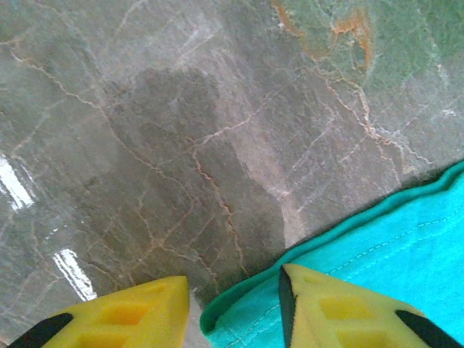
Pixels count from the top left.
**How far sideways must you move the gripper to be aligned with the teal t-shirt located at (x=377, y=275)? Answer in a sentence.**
Compared with the fingertips, the teal t-shirt located at (x=377, y=275) sits off to the side by 5.5cm to the right.

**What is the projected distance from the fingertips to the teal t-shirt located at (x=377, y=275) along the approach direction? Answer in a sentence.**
The along-axis distance from the fingertips to the teal t-shirt located at (x=377, y=275) works out to 1.2cm.

